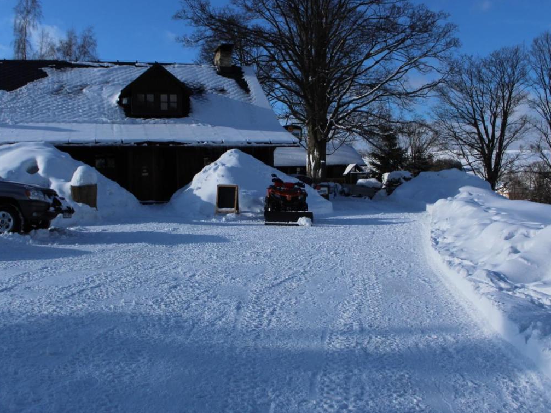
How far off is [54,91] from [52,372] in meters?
23.4

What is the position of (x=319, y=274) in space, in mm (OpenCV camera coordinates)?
(620, 971, 7562)

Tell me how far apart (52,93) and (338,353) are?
23439mm

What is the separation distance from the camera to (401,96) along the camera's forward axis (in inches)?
1144

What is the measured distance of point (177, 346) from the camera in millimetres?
4415

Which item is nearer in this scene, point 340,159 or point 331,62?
point 331,62

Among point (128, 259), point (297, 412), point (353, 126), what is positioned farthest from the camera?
point (353, 126)

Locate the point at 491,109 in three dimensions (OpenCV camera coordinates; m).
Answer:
(17.42, -7.83, 43.57)

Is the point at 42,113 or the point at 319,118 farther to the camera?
the point at 319,118

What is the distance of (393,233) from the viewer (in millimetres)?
12491

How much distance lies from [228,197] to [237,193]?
0.31 meters

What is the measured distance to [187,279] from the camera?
700 centimetres

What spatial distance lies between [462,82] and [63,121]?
31.7 meters

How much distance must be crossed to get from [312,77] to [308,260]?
2238cm

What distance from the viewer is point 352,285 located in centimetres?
695

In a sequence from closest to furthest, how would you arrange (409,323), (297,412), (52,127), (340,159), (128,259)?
1. (297,412)
2. (409,323)
3. (128,259)
4. (52,127)
5. (340,159)

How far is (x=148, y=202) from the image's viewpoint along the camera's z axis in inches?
882

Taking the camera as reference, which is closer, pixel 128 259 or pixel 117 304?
pixel 117 304

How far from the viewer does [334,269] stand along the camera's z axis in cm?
795

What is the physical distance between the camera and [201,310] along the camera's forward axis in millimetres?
5531

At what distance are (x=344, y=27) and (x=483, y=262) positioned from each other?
2497 cm

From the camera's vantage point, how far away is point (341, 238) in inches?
453

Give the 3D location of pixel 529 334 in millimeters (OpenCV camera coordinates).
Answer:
(2090, 1053, 4411)
